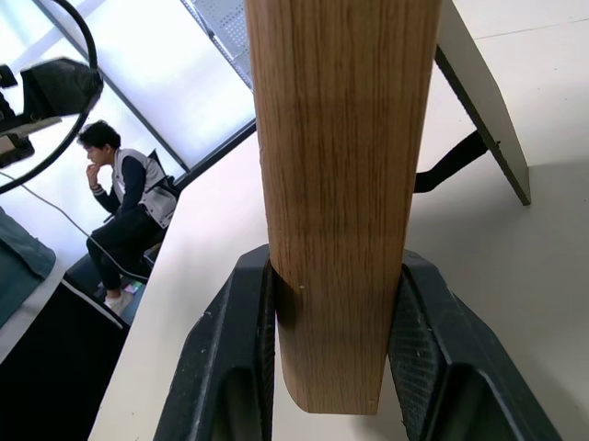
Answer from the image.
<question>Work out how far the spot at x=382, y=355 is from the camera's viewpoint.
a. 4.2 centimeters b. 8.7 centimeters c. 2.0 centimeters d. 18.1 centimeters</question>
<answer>b</answer>
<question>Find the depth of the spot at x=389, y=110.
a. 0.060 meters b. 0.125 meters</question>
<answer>a</answer>
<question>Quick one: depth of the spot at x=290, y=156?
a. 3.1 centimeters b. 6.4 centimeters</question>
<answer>b</answer>
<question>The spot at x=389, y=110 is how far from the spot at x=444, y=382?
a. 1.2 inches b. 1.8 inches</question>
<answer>b</answer>
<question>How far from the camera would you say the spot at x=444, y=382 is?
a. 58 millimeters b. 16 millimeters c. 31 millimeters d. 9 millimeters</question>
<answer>a</answer>
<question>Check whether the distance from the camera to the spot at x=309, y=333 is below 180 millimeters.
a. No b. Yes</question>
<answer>b</answer>
